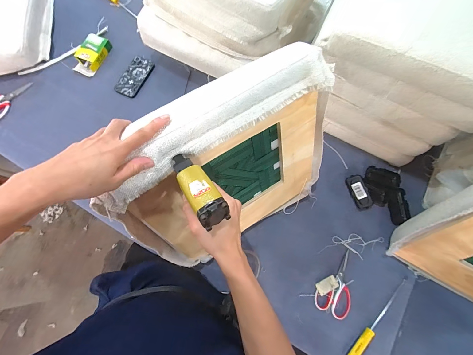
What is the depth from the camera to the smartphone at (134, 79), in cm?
81.0
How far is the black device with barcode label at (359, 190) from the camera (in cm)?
72.4
